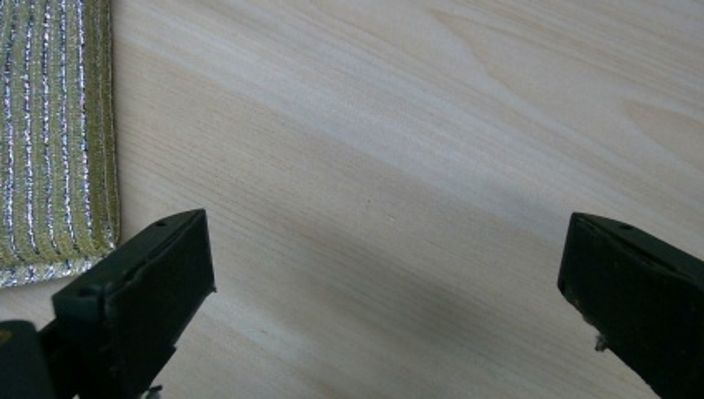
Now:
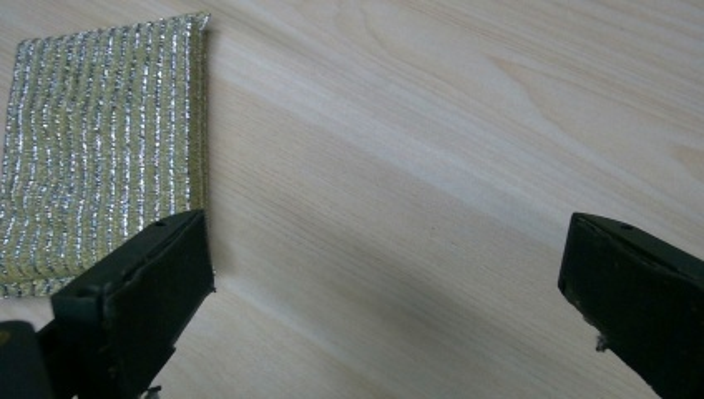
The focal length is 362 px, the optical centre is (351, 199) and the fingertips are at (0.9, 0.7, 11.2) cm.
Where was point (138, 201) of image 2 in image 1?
[26, 186]
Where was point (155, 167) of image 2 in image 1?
[44, 145]
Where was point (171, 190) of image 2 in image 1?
[66, 171]
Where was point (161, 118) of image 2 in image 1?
[50, 88]
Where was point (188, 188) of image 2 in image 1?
[86, 168]
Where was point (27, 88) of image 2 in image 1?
out of view
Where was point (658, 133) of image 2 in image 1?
[608, 88]
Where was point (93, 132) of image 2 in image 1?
out of view
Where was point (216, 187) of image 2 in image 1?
[127, 166]
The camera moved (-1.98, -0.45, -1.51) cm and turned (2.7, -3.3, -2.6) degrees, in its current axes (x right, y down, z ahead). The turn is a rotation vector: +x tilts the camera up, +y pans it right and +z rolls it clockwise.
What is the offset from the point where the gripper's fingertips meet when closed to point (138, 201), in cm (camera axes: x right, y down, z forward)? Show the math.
In image 1: (26, 186)
Lens distortion: small
Corrected for the turn = (26, 186) rotated by (-2.7, 3.3, 2.6) degrees = (63, 190)
Parallax in x = 63 - 138 = -75 px
Pixels from centre = 63 - 351 = -288 px
Depth = (focal length * move right - pixels from centre * move ahead) / parallax = (362 * (-1.98) - (-288) * (-1.51)) / (-75) = (-716.76 - 434.88) / (-75) = -1151.64 / (-75) = 15.4 cm
Right of the camera = (x - centre x) * depth / focal length = (138 - 351) * 15.4 / 362 = -9.1 cm
Down from the camera = (y - centre y) * depth / focal length = (201 - 199) * 15.4 / 362 = 0.1 cm
From the fingertips = (right, down, depth) - fingertips = (-9.1, 0.1, 15.4) - (0.9, 0.7, 11.2) = (-10.0, -0.6, 4.2) cm
Between the fingers? no
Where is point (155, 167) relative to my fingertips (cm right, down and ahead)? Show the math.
In image 1: (44, 145)
Lens distortion: small
Corrected for the turn = (44, 145) rotated by (-2.7, 3.3, 2.6) degrees = (82, 152)
Parallax in x = 82 - 155 = -73 px
Pixels from centre = 82 - 351 = -269 px
Depth = (focal length * move right - pixels from centre * move ahead) / parallax = (362 * (-1.98) - (-269) * (-1.51)) / (-73) = (-716.76 - 406.19) / (-73) = -1122.95 / (-73) = 15.4 cm
Right of the camera = (x - centre x) * depth / focal length = (155 - 351) * 15.4 / 362 = -8.3 cm
Down from the camera = (y - centre y) * depth / focal length = (167 - 199) * 15.4 / 362 = -1.4 cm
From the fingertips = (right, down, depth) - fingertips = (-8.3, -1.4, 15.4) - (0.9, 0.7, 11.2) = (-9.2, -2.1, 4.2) cm
Between the fingers? no
